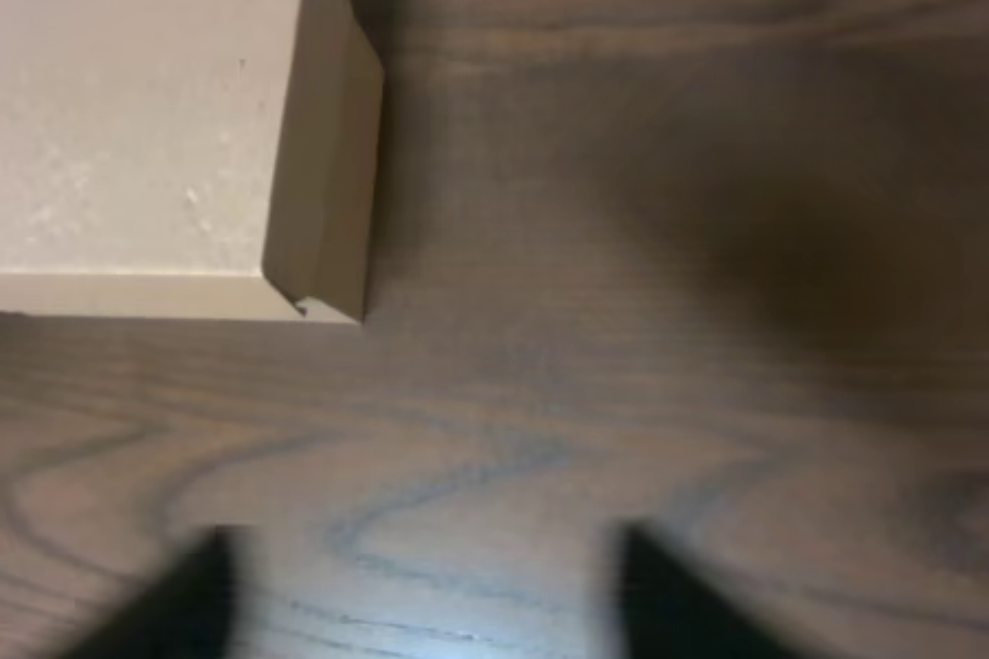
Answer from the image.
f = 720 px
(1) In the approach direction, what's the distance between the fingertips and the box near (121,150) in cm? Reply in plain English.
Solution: 19 centimeters forward.
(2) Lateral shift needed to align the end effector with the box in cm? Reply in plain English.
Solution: 11 centimeters left or so.
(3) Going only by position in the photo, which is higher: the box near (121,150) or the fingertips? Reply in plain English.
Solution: In the photo, the box near (121,150) appears higher than the fingertips.
